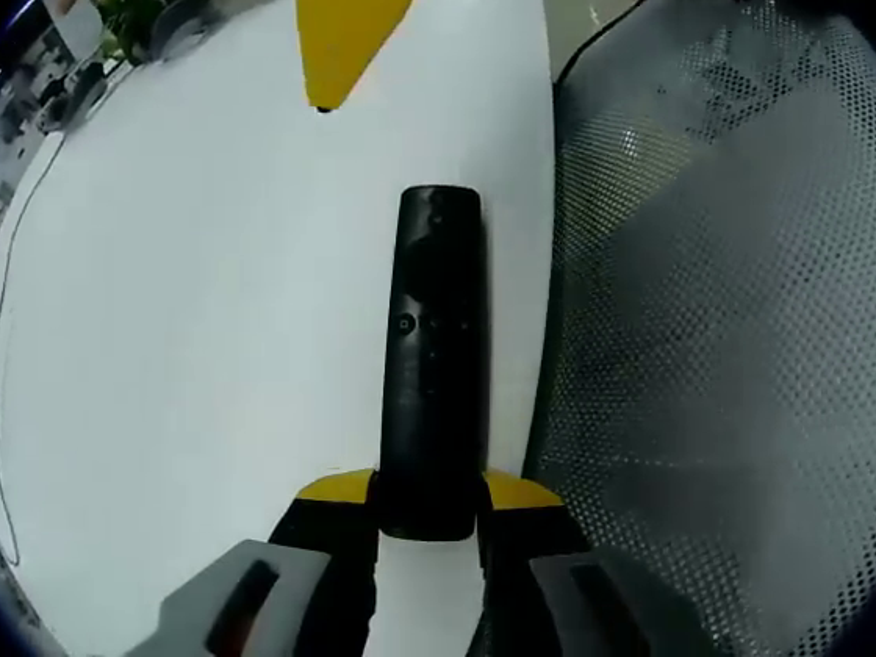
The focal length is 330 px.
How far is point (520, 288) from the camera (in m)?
0.145
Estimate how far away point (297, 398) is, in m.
0.132
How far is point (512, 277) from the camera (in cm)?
14.7
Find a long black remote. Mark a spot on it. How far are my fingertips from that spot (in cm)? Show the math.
Where the fingertips would meet: pixel (424, 434), depth ≈ 12.4 cm
Long black remote: pixel (426, 491), depth ≈ 10.3 cm
Forward = object depth − fingertip depth = 10.3 − 12.4 = -2.1 cm
Right of the fingertips ≈ 0.1 cm
Down from the fingertips ≈ 1.4 cm
Distance = √(forward² + right² + down²) = √((-2.1)² + 0.1² + 1.4²) = 2.5 cm
